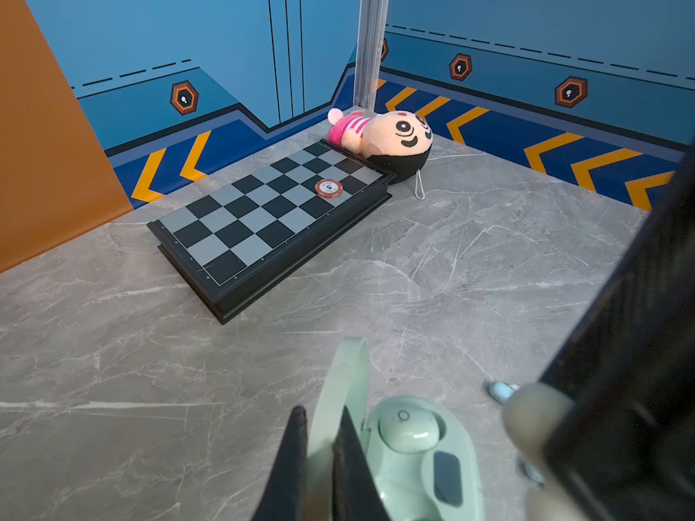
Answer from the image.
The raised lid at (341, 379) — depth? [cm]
9.4 cm
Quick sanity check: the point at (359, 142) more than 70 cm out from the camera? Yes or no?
No
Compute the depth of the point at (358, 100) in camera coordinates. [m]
0.758 m
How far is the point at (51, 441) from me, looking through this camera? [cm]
22.0 cm
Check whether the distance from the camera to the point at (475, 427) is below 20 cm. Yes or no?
No
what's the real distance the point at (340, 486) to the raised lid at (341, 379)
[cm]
3.0 cm
